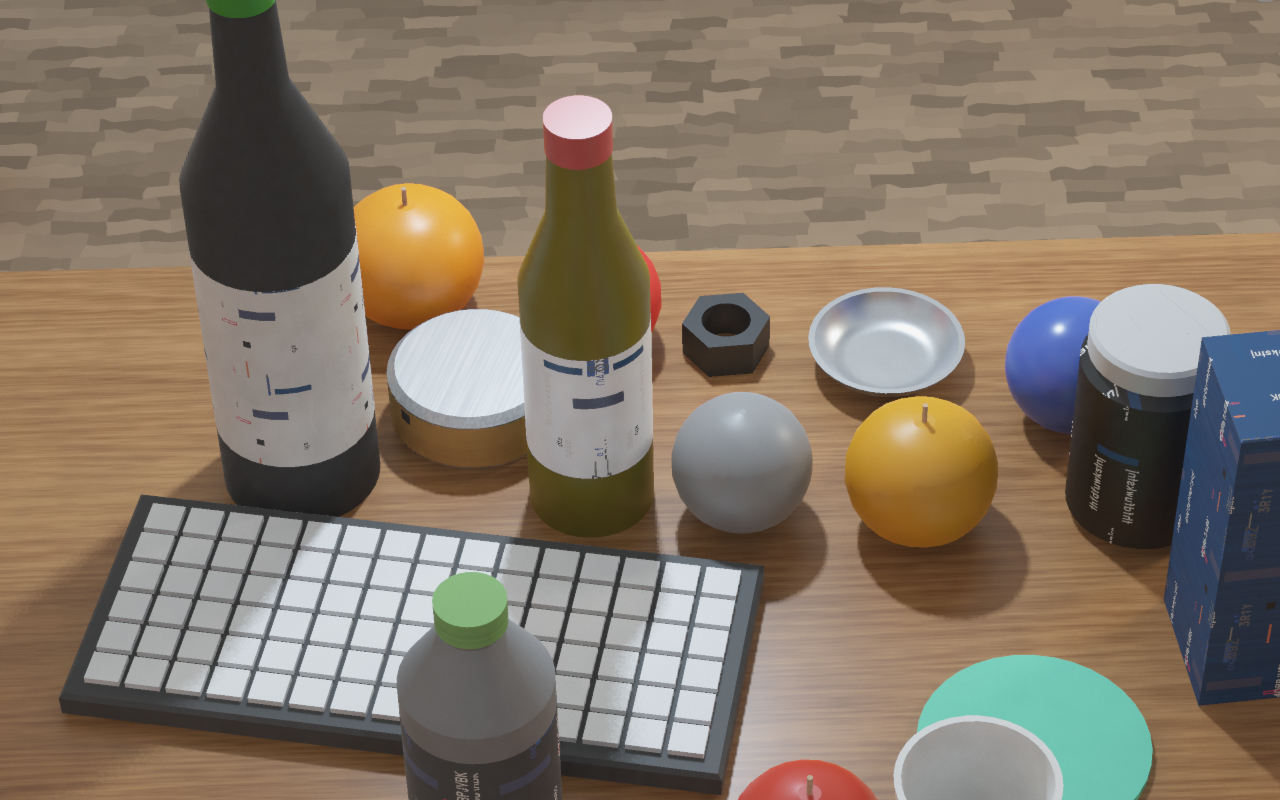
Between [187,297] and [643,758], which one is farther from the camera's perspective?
[187,297]

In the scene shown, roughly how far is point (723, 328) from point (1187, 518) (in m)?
0.29

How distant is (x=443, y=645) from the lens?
1255 millimetres

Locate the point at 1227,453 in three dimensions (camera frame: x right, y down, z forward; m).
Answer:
(0.247, 0.022, 1.314)

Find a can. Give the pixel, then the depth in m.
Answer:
[460,389], 1.513 m

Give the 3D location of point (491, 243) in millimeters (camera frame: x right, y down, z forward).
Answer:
(-135, -142, 2835)

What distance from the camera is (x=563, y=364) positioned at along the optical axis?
1.41 m

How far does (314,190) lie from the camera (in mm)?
1372

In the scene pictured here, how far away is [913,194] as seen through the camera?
287.5cm

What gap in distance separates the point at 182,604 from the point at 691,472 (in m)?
0.24

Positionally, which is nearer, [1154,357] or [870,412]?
[1154,357]

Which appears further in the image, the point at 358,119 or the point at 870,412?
the point at 358,119

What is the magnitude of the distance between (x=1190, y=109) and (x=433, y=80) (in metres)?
0.72

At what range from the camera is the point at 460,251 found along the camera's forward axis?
1.56 metres

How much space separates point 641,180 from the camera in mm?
2896

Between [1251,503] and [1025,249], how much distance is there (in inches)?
13.52

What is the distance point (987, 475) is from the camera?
4.750 ft

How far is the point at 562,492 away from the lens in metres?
1.47
